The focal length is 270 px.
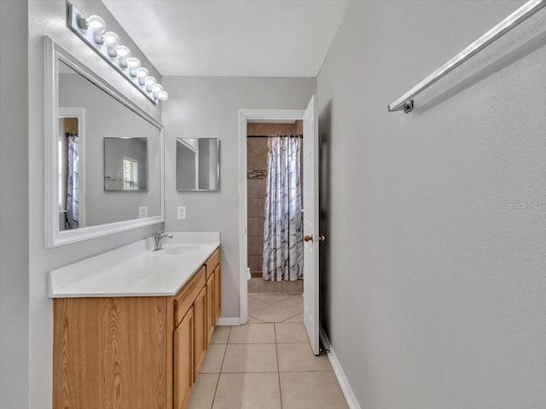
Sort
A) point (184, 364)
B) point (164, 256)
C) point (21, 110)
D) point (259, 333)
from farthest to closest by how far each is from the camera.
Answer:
point (259, 333)
point (164, 256)
point (184, 364)
point (21, 110)

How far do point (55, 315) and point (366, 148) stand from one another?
1.68 meters

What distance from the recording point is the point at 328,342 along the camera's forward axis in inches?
87.4

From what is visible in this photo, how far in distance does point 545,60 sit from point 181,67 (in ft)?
8.48

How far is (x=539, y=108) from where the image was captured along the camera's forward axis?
53 centimetres

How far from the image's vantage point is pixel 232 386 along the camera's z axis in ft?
5.89

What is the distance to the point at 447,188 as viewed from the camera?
0.78 m

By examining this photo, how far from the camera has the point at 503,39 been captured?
59 centimetres

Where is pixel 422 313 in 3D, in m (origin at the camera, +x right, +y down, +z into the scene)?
(0.50, 0.36, 0.90)

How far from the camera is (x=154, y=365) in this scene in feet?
4.12

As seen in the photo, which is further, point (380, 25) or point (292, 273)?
point (292, 273)

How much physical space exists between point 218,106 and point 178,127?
0.44 meters

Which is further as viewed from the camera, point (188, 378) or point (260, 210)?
point (260, 210)

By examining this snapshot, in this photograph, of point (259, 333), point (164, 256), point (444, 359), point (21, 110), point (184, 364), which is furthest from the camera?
point (259, 333)

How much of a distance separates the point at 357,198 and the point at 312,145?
0.76 metres

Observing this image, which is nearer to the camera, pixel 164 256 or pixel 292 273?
pixel 164 256

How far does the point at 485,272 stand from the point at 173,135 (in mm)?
2631

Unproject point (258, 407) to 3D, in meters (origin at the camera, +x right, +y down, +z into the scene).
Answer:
(-0.09, 1.21, 1.62)

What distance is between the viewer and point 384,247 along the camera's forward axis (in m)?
1.20

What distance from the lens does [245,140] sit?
2.69 meters

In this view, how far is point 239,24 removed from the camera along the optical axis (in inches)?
73.9

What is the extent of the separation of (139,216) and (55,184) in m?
0.92

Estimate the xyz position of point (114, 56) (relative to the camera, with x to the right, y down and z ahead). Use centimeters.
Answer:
(-102, -95, 175)
